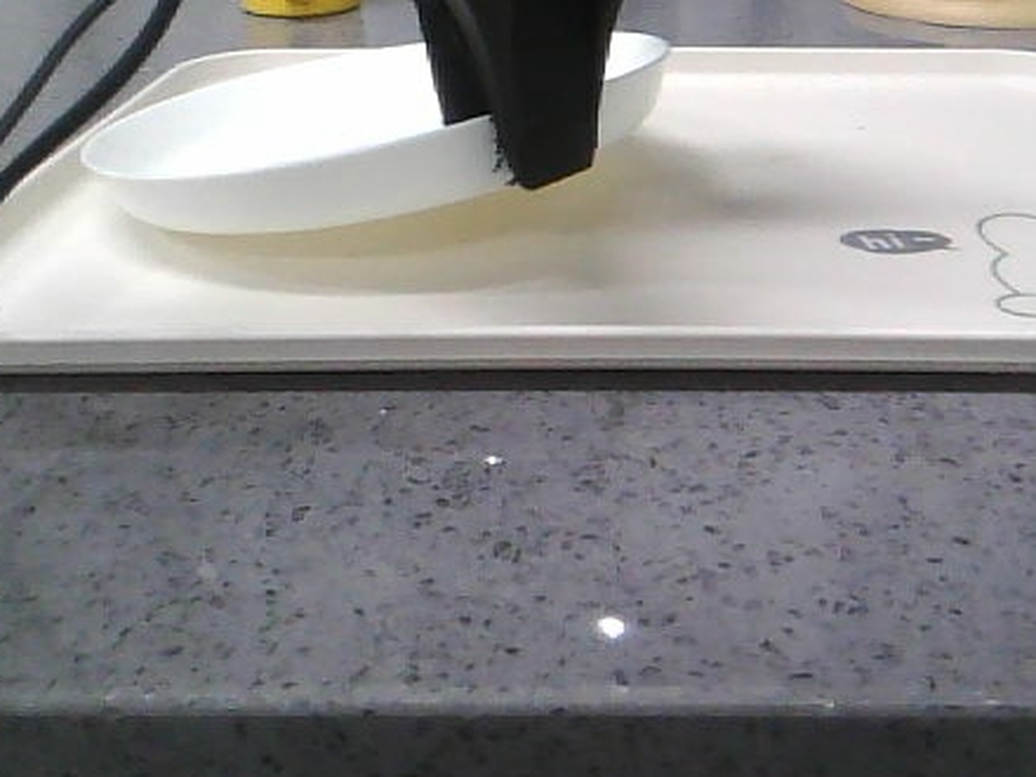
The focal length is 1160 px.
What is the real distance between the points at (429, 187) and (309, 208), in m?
0.03
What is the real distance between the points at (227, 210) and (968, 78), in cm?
33.1
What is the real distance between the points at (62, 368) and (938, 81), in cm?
37.0
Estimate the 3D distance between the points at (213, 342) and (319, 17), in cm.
41.0
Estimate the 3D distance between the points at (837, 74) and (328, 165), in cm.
27.8
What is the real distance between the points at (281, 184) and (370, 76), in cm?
17.2
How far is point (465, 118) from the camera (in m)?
0.29
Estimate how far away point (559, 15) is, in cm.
28.4
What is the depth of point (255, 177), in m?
0.29
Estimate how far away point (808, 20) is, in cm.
79.7
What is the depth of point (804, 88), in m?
0.50
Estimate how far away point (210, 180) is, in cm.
29.2
